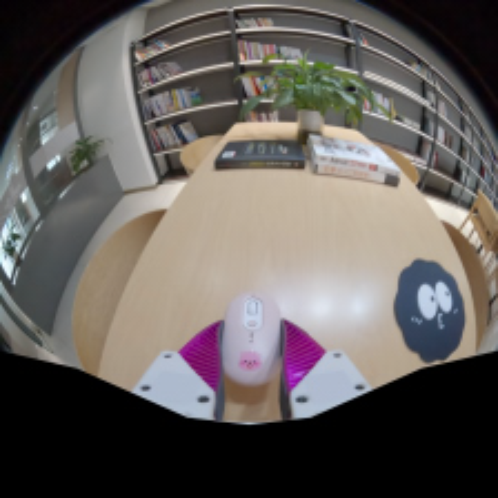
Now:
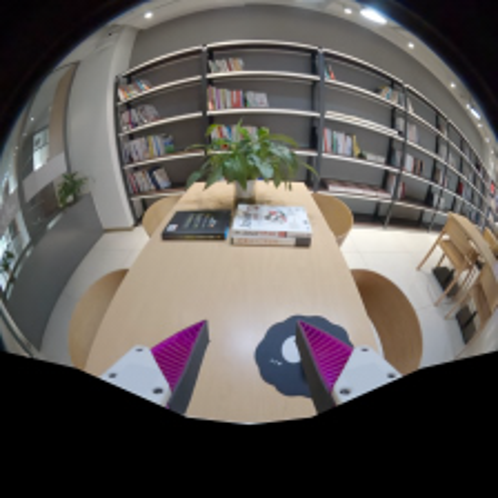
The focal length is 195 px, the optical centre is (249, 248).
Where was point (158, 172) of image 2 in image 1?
[184, 125]
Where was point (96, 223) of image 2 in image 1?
[115, 185]
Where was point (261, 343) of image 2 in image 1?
[397, 296]
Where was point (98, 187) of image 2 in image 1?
[117, 147]
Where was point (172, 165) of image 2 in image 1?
[199, 117]
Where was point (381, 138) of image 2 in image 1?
[414, 107]
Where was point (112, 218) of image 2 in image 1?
[133, 178]
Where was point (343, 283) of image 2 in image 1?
[439, 231]
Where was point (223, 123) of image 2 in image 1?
[255, 74]
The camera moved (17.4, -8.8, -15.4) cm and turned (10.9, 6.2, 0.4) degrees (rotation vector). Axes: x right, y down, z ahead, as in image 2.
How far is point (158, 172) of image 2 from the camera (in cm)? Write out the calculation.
In image 1: (184, 125)
Lens distortion: too large to triangulate
Depth ≈ 201.0 cm
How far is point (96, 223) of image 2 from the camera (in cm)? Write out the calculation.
In image 1: (115, 185)
Lens distortion: too large to triangulate
Depth ≈ 209.6 cm
